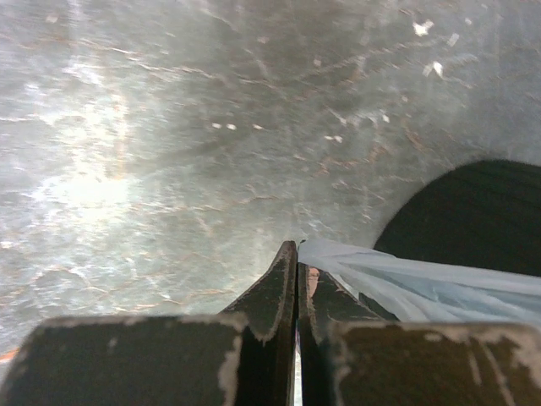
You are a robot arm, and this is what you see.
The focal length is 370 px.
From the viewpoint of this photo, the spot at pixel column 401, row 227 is 22.8 cm away.
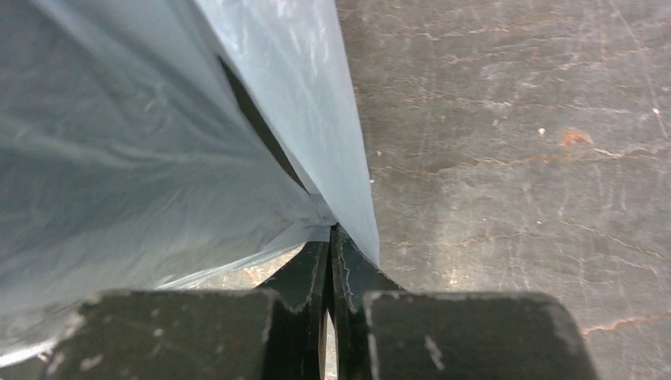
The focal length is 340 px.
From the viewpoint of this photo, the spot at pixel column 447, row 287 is 26.4 cm away.
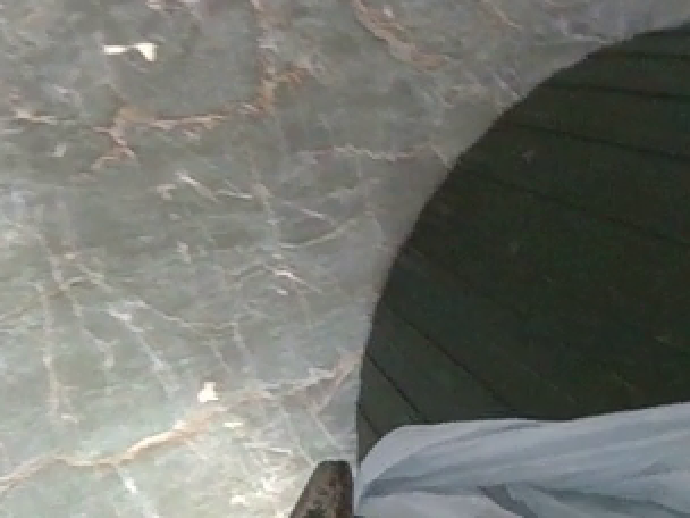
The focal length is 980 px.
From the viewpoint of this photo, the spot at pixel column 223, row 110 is 20.4 cm away.
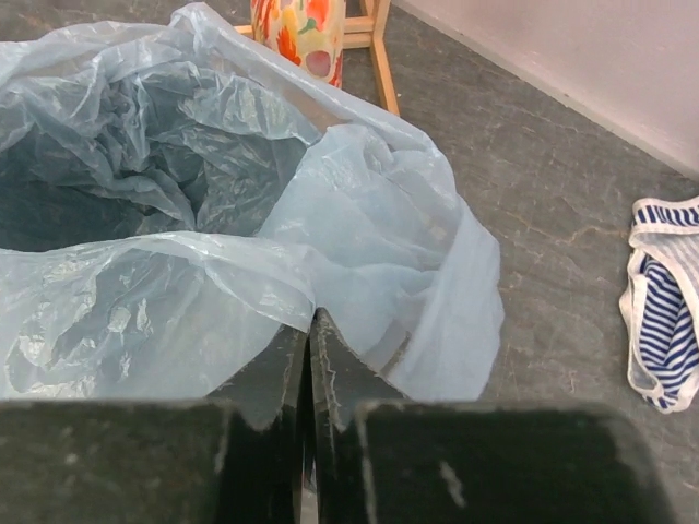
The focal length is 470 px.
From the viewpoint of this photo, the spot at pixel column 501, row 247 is 54.4 cm away.
